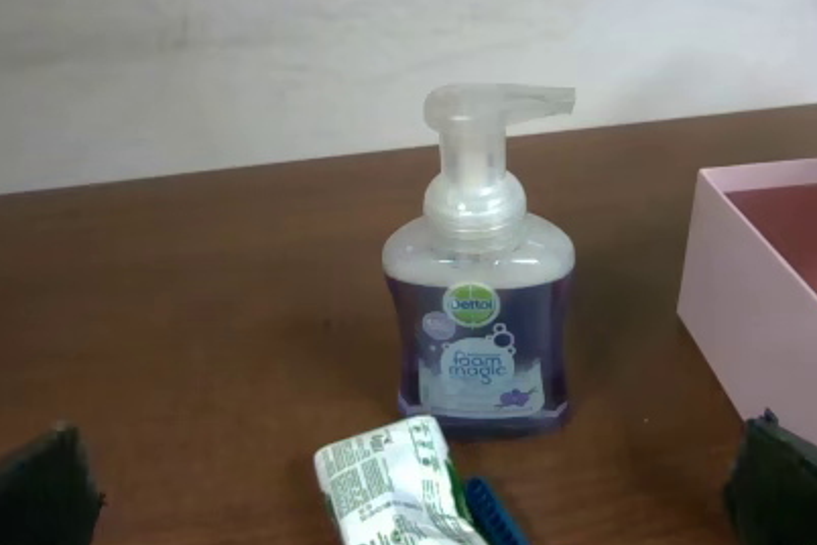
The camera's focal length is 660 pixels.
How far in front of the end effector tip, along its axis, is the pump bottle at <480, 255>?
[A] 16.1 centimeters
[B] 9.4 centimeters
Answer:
A
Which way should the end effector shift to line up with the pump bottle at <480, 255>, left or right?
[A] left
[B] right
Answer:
B
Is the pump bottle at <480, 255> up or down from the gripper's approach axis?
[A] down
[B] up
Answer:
A
